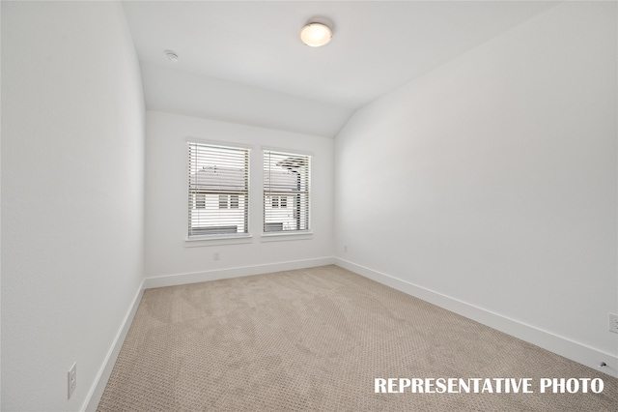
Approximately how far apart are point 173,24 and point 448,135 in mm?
2891

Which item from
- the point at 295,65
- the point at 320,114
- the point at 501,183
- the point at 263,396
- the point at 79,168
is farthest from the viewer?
the point at 320,114

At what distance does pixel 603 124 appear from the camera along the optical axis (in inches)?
67.3

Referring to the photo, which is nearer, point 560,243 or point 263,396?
point 263,396

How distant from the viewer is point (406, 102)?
10.4 feet

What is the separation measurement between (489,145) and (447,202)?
68 cm

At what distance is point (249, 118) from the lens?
3.71 metres

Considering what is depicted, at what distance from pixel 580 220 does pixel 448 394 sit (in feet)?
5.24

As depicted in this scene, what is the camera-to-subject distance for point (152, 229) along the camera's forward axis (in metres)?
3.27

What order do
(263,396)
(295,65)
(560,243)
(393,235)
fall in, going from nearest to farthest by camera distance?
(263,396) < (560,243) < (295,65) < (393,235)

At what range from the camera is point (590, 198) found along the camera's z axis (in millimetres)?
1765

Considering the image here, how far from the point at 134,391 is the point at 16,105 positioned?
1.62m

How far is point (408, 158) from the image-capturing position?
3127 millimetres

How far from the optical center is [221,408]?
135 centimetres

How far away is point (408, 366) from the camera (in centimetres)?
172

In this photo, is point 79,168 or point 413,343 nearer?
point 79,168

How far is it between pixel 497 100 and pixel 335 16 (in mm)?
1652

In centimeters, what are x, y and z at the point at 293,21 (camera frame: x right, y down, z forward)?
(-14, -159, 210)

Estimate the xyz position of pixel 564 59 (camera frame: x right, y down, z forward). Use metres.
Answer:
(1.96, -1.13, 1.87)

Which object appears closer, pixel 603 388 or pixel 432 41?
pixel 603 388

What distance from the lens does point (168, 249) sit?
3.36 m

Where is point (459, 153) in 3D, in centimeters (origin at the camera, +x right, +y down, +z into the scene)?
(159, -56, 258)

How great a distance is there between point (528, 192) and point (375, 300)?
184 cm
